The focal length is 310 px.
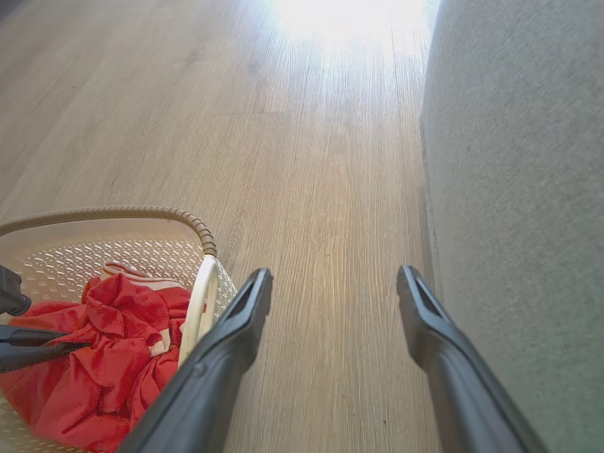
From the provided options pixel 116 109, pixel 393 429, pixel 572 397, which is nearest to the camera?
pixel 572 397

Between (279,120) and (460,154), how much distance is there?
1.379 ft

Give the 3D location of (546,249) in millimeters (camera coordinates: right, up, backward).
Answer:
(99, -9, -118)

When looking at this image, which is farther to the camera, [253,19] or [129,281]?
[253,19]

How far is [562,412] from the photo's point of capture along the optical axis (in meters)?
0.10

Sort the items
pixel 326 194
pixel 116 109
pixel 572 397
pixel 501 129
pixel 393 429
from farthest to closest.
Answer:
pixel 116 109 > pixel 326 194 > pixel 393 429 > pixel 501 129 > pixel 572 397

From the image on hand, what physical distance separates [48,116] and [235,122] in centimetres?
47.1

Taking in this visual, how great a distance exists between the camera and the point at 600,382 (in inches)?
3.38

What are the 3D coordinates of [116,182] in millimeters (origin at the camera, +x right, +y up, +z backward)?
(-325, 78, -578)

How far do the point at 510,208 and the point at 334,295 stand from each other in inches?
10.77

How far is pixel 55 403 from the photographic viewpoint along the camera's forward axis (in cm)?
30.1

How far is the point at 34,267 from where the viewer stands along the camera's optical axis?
358 mm

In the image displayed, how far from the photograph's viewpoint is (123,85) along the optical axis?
74.6cm

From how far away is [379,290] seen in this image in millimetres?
389

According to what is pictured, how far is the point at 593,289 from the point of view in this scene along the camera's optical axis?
9.2 cm

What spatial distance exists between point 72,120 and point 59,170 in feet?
0.49

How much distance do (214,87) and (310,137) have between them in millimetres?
273

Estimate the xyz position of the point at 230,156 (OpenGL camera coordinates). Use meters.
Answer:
(-0.123, 0.121, -0.558)

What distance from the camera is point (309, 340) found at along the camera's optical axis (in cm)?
37.3

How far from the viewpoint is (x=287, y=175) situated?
1.686 ft

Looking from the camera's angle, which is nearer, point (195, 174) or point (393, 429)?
point (393, 429)

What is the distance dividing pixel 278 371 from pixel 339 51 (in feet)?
2.07

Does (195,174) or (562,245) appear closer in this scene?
(562,245)
